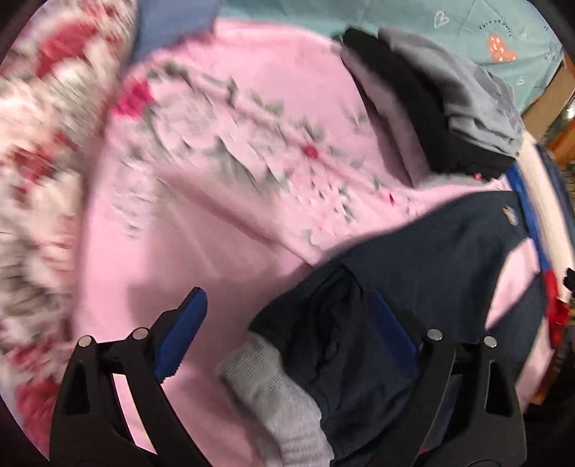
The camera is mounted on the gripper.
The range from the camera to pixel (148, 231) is 5.4 inches.
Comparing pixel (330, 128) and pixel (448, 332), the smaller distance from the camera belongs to pixel (448, 332).
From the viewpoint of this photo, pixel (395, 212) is 8.0 inches away.
